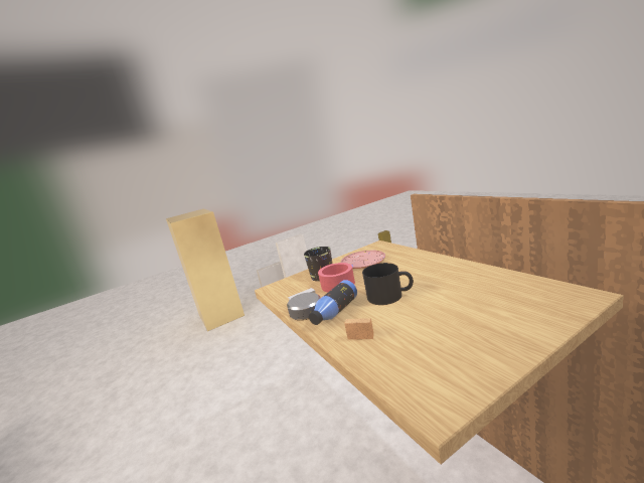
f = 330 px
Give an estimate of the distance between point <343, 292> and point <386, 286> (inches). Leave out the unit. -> 4
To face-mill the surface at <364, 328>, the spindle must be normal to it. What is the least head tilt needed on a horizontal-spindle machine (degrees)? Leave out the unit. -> 1
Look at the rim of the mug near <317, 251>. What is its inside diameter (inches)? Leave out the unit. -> 3
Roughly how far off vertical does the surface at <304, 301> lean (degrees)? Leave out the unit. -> 89
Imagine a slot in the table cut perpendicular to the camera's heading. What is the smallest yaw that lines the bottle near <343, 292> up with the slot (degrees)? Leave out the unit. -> 54
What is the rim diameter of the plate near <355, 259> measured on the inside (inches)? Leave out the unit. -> 6
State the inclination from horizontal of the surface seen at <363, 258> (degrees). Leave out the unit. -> 2
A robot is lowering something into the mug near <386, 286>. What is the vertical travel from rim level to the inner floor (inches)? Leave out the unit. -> 3
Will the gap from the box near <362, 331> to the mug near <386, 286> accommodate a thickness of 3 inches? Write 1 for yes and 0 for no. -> 1
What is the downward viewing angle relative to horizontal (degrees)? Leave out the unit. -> 16
